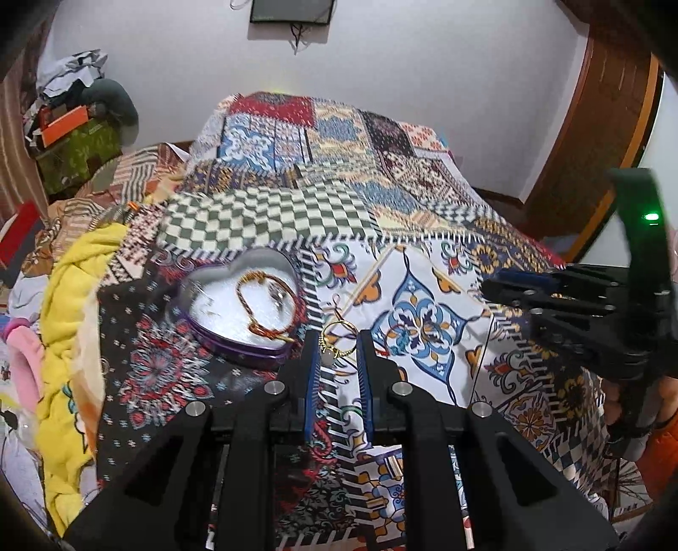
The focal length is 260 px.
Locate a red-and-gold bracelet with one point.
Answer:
(265, 305)

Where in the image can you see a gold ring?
[337,342]

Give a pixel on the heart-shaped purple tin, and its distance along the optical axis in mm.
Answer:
(237, 339), 167 mm

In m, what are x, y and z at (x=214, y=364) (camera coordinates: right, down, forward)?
(-0.097, 0.070, 0.175)

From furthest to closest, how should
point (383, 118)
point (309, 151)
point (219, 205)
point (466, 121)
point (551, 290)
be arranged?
point (466, 121), point (383, 118), point (309, 151), point (219, 205), point (551, 290)

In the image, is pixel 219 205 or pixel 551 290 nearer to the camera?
pixel 551 290

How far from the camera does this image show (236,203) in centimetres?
28.5

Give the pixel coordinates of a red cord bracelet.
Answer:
[396, 343]

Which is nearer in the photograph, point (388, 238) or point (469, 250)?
point (388, 238)

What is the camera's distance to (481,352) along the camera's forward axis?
22.6 centimetres

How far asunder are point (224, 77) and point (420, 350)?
1.52 meters

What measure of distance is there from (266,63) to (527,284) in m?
1.47

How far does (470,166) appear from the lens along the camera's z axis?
1.67 meters

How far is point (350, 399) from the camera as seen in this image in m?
0.18

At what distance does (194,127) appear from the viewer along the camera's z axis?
116.9 cm

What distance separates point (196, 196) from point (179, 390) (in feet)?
0.77

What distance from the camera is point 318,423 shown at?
0.521 feet

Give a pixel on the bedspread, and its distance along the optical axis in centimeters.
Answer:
(423, 271), 26.4 centimeters

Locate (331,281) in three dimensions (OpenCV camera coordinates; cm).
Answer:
(-0.9, 0.8, 24.7)

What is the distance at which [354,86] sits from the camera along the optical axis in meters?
1.17

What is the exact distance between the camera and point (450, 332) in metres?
0.24

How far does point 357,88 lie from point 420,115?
0.44 m
